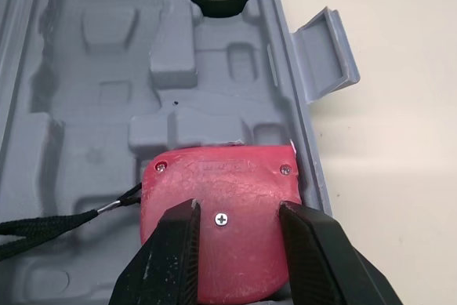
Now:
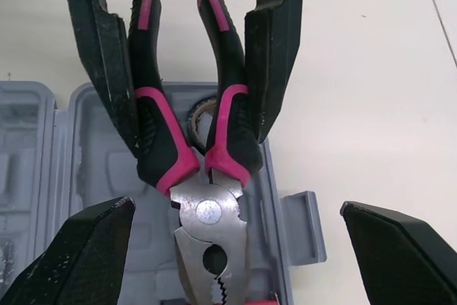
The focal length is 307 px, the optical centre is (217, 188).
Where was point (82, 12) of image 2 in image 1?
out of view
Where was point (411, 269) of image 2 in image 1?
on the gripper
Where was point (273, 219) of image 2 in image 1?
[284, 57]
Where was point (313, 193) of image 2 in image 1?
[335, 11]
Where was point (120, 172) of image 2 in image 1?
[97, 25]
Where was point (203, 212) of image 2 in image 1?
out of view
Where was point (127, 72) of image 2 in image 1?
out of view
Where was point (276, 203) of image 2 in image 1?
[287, 38]
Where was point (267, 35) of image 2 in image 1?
out of view
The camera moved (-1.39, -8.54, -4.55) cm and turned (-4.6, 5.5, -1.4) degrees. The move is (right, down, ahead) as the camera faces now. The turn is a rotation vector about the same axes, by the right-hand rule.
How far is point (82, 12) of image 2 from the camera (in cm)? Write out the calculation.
Match in image 1: out of view, so can't triangulate
Depth: about 8.7 cm
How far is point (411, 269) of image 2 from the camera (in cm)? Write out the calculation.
Match in image 1: it moves with the camera, so can't triangulate
Depth: about 6.7 cm
